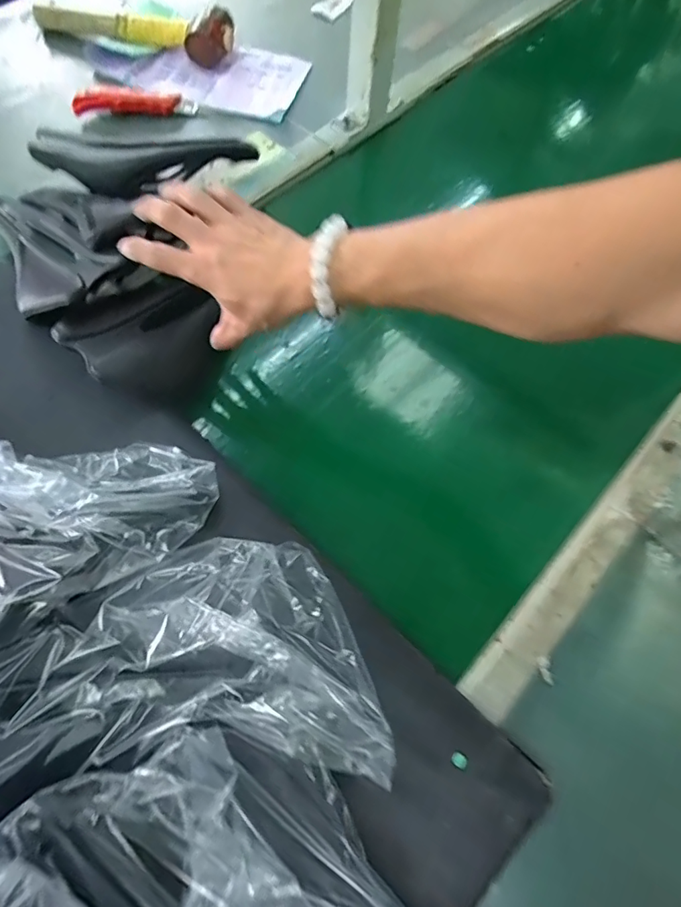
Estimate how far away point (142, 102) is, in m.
0.613
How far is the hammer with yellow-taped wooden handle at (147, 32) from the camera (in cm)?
66.5
